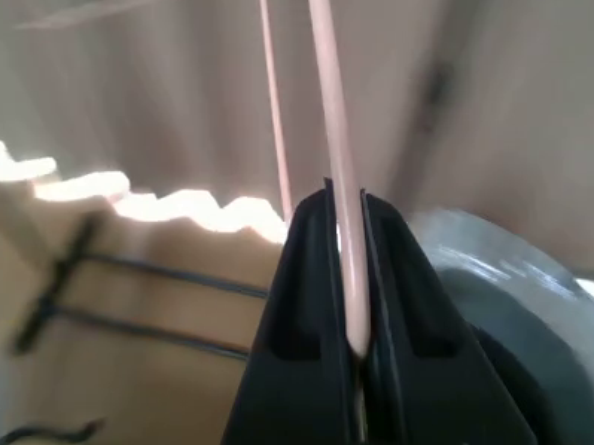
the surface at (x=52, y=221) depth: 1.21 m
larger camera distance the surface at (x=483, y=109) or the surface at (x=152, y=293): the surface at (x=152, y=293)
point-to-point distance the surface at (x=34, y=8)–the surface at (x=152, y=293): 0.62 m
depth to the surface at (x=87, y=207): 1.24 m
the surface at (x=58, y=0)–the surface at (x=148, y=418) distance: 0.81 m
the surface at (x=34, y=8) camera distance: 0.86 m
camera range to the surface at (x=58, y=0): 0.83 m
